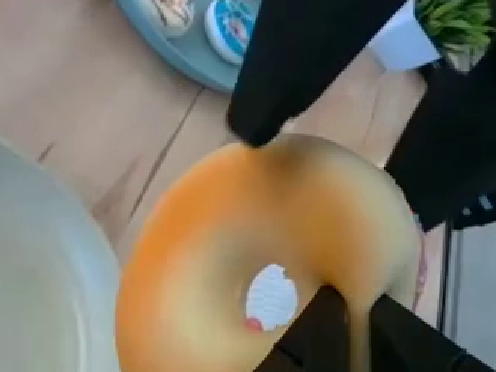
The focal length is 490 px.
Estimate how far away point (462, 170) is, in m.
0.141
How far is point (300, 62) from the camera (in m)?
0.089
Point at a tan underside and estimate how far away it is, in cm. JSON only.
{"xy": [207, 276], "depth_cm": 11.6}
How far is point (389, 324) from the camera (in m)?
0.086
